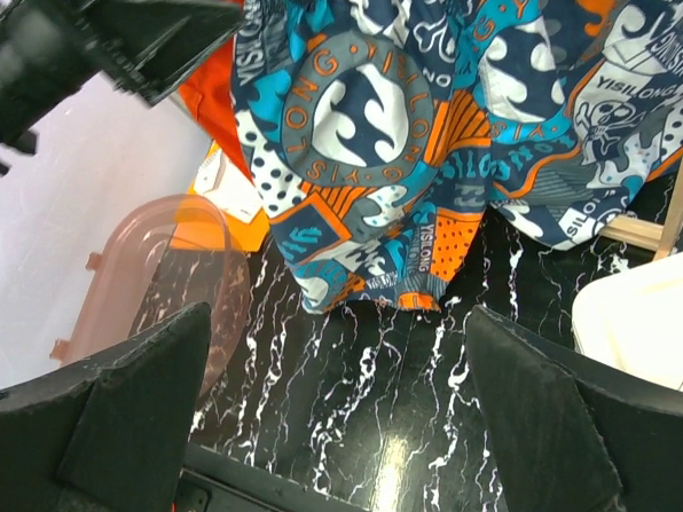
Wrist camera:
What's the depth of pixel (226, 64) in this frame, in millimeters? 408
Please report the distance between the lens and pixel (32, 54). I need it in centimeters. 28.2
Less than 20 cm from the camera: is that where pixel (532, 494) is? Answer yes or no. Yes
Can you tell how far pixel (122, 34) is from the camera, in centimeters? 26.5
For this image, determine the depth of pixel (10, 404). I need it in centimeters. 6.7
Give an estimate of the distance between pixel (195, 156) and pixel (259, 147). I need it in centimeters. 78.7
